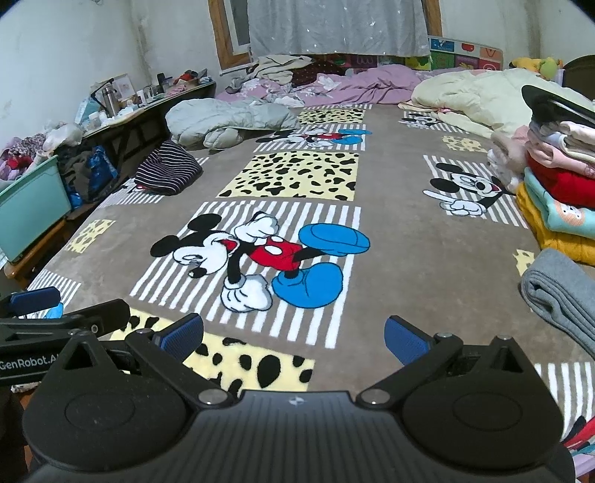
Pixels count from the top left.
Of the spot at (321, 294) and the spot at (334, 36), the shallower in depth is the spot at (321, 294).
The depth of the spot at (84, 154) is 1075 millimetres.
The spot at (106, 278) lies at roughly 439 millimetres from the camera.
